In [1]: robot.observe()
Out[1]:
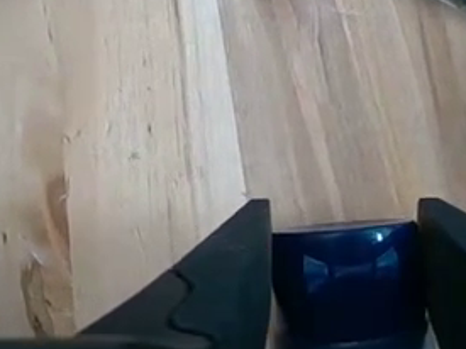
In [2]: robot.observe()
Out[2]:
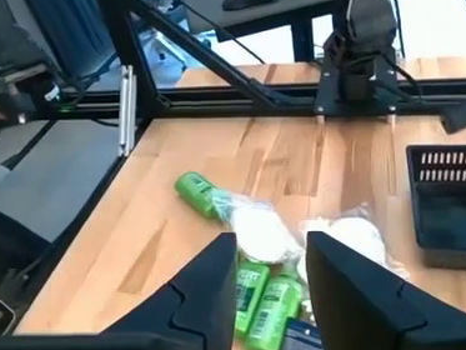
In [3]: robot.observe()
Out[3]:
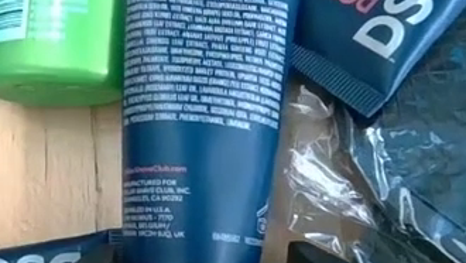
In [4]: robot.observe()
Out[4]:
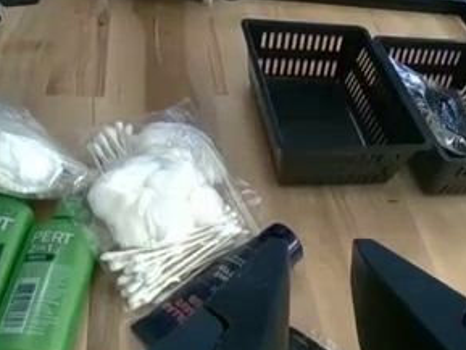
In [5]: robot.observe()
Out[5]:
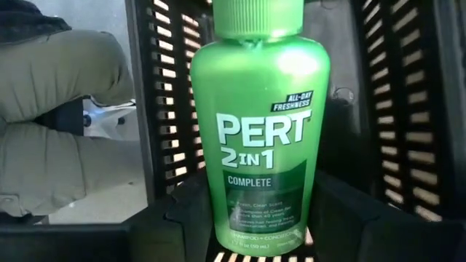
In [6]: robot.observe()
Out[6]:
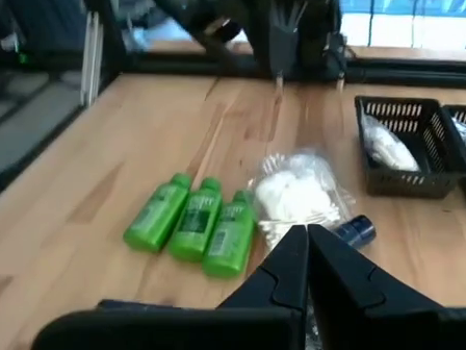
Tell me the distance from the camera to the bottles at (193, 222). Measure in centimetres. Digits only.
34.6
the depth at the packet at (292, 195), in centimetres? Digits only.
34.5
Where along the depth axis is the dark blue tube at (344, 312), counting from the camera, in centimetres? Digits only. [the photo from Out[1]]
9.1
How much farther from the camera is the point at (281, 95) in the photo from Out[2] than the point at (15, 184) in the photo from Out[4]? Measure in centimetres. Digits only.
37.5
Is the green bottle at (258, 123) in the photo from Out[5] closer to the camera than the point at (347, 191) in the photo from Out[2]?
Yes
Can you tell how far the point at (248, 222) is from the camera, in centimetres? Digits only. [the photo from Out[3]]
9.3
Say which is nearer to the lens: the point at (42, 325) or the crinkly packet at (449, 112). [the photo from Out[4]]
point at (42, 325)
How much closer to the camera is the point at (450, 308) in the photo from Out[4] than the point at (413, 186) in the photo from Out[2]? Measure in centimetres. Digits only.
36.8
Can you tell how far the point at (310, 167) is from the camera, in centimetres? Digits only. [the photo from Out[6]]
37.9
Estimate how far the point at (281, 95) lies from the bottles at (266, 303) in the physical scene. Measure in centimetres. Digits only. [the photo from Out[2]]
38.0
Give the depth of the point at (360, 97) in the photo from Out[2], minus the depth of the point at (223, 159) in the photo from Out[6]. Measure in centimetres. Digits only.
17.5
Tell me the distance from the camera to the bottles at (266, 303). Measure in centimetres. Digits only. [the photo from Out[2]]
39.8
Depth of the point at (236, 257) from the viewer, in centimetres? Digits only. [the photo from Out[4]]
31.0
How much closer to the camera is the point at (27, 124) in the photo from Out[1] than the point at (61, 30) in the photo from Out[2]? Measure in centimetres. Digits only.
255.2
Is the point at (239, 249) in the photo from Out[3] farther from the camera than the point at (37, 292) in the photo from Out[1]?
No
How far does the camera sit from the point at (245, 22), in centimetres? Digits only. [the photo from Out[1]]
13.3
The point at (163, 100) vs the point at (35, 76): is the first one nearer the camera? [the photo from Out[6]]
Yes
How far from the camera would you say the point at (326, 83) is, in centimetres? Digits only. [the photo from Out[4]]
47.3
